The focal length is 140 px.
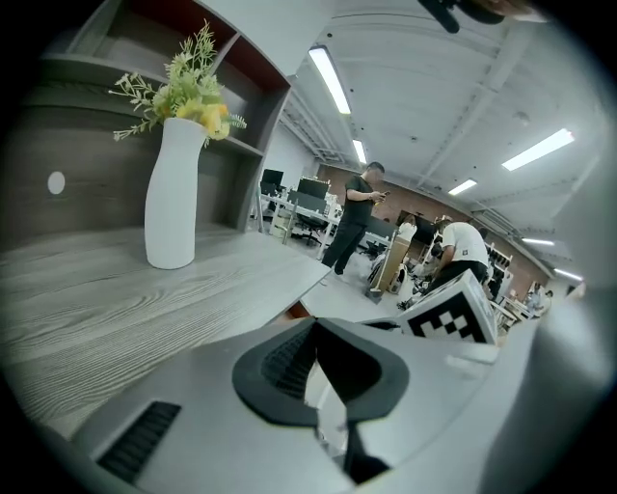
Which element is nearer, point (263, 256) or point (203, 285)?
point (203, 285)

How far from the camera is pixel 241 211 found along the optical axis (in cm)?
48.9

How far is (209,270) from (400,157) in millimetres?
4644

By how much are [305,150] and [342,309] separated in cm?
501.9

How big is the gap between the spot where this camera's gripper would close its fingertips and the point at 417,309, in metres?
0.095

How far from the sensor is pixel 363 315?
1466 mm

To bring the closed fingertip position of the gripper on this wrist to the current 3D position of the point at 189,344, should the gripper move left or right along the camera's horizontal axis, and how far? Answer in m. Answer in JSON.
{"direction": "left", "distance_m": 0.135}

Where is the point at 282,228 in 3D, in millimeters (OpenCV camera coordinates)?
(-580, -399, 3122)

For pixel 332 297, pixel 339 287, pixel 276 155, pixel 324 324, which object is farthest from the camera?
pixel 276 155

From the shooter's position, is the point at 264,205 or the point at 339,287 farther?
the point at 264,205

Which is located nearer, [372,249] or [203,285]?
[203,285]

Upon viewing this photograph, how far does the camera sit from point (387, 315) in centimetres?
157.0

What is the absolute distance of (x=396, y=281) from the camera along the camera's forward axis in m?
2.162

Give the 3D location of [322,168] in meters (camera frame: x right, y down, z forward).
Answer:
(0.475, -2.892, 4.998)

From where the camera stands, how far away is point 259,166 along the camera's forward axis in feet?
1.428

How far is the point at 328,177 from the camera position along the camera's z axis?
4.930 meters

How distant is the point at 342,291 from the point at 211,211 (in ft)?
5.629

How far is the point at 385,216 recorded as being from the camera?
4395 millimetres

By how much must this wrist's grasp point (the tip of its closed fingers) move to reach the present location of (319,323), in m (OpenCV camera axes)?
(-0.001, 0.002, -0.012)

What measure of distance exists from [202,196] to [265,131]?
30.5cm

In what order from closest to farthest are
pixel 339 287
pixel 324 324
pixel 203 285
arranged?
pixel 324 324 < pixel 203 285 < pixel 339 287

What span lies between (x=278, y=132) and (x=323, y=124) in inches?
50.30

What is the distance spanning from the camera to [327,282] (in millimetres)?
1931

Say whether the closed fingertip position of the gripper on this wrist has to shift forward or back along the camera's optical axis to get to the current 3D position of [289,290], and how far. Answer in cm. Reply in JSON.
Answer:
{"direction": "forward", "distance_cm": 16.2}

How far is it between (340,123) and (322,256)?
310.4cm

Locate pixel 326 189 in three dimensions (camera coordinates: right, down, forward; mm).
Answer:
(301, -1027, 2516)

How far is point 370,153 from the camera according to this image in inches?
146.70
